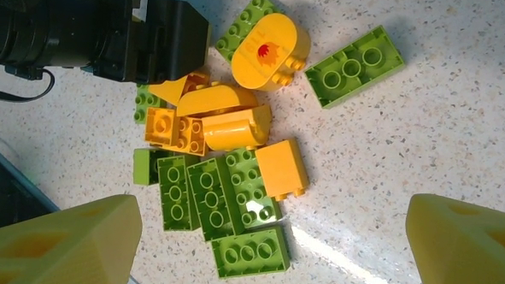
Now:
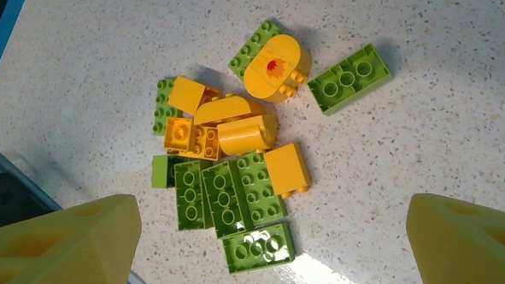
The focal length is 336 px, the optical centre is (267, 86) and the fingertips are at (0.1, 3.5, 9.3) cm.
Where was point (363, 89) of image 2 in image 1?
[371, 81]
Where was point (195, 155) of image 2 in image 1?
[179, 149]
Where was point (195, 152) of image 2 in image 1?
[179, 146]
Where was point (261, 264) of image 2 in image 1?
[252, 270]
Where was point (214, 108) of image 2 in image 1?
[199, 98]
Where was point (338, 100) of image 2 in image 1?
[341, 93]
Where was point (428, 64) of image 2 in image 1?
[449, 51]
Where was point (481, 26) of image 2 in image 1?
out of view
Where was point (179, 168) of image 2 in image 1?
[162, 162]
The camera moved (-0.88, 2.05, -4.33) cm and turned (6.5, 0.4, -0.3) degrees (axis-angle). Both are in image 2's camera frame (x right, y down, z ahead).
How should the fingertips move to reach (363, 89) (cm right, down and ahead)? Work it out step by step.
Match in image 1: (371, 81)
Lens distortion: small
Without the rotation = (371, 81) rotated by (-6.5, -0.4, 0.3) degrees = (369, 120)
Parallax in y = 120 - 89 = 31 px
Pixels from centre = 120 - 86 = 34 px
Depth = (focal length * move down - pixels from centre * move ahead) / parallax = (336 * 2.05 - 34 * (-4.33)) / 31 = (688.8 - (-147.22)) / 31 = 836.02 / 31 = 27.0 cm
Right of the camera = (x - centre x) * depth / focal length = (363 - 267) * 27.0 / 336 = 7.7 cm
Down from the camera = (y - centre y) * depth / focal length = (89 - 86) * 27.0 / 336 = 0.2 cm
Offset = (right, down, depth) - fingertips = (7.7, 0.2, 27.0) - (0.1, 3.5, 9.3) = (7.6, -3.3, 17.7) cm
Is that point where the fingertips would close? no
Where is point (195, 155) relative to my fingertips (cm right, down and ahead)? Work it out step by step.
Match in image 1: (179, 149)
Lens distortion: small
Without the rotation = (179, 149) rotated by (-6.5, -0.4, 0.3) degrees = (174, 189)
Parallax in y = 189 - 155 = 34 px
Pixels from centre = 189 - 86 = 103 px
Depth = (focal length * move down - pixels from centre * move ahead) / parallax = (336 * 2.05 - 103 * (-4.33)) / 34 = (688.8 - (-445.99)) / 34 = 1134.79 / 34 = 33.4 cm
Right of the camera = (x - centre x) * depth / focal length = (195 - 267) * 33.4 / 336 = -7.2 cm
Down from the camera = (y - centre y) * depth / focal length = (155 - 86) * 33.4 / 336 = 6.9 cm
Offset = (right, down, depth) - fingertips = (-7.2, 6.9, 33.4) - (0.1, 3.5, 9.3) = (-7.3, 3.4, 24.1) cm
Is that point where the fingertips would close? no
